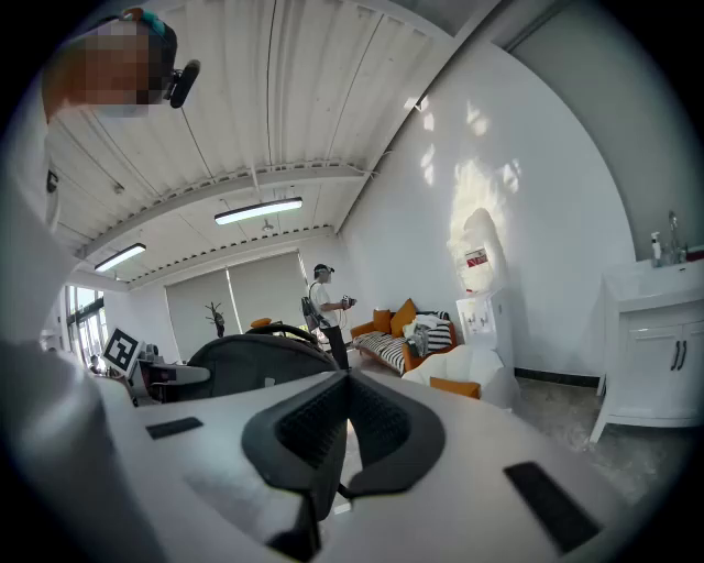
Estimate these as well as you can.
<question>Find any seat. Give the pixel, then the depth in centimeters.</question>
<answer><480, 362>, 88cm</answer>
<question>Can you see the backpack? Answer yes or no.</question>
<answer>yes</answer>
